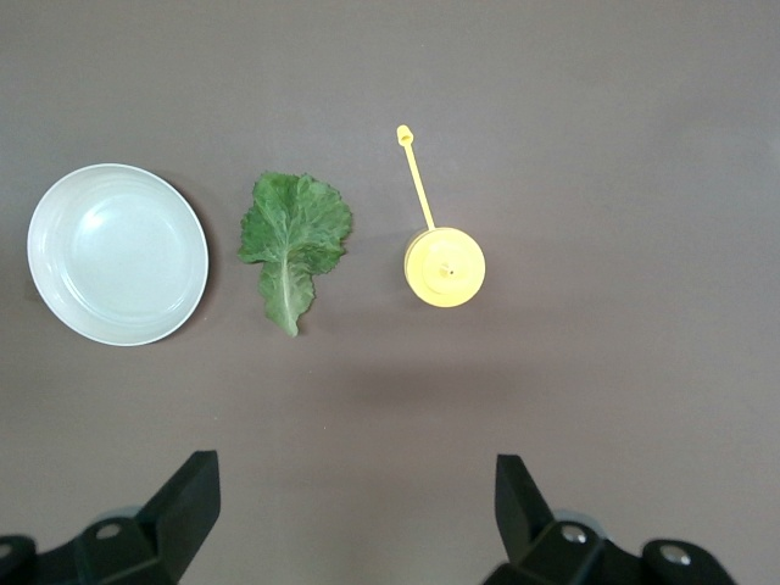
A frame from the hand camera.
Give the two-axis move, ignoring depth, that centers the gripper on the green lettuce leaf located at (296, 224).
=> Needs 9.0 cm to the left and 9.4 cm up to point at the green lettuce leaf located at (296, 224).
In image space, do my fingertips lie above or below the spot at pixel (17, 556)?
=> The fingertips appear above the spot at pixel (17, 556) in the photo.
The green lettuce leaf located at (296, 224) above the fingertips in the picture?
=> Yes.
